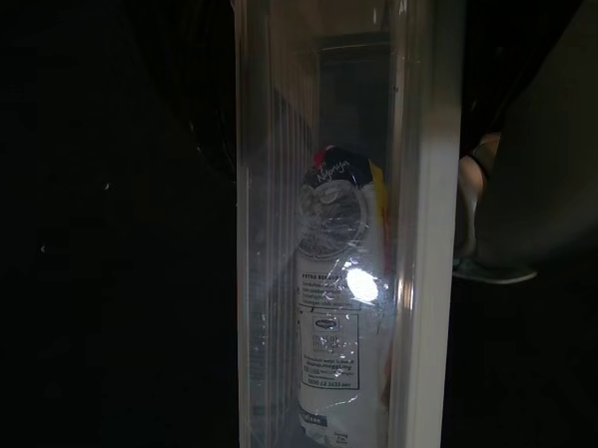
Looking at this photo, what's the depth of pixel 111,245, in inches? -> 20.3 inches
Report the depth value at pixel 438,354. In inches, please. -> 4.3 inches
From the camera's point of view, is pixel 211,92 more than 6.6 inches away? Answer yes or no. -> no
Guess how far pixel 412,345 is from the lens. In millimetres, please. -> 111 millimetres
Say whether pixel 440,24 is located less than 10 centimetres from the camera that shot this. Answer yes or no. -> yes
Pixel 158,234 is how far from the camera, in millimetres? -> 510 millimetres
